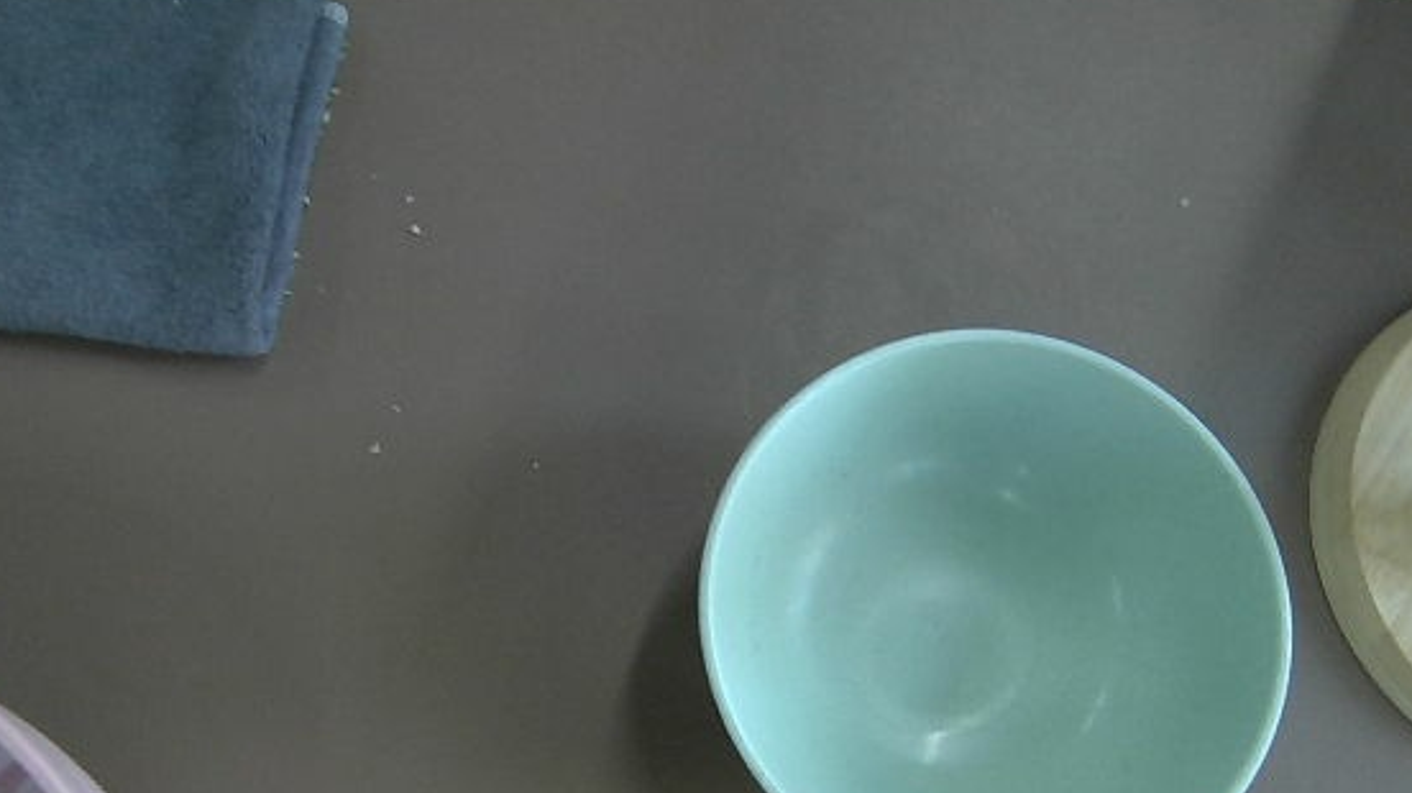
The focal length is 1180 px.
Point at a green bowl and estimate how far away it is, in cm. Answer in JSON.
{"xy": [998, 617], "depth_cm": 31.8}
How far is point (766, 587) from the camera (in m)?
0.30
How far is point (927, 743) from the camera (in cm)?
31.2
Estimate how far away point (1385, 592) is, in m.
0.32
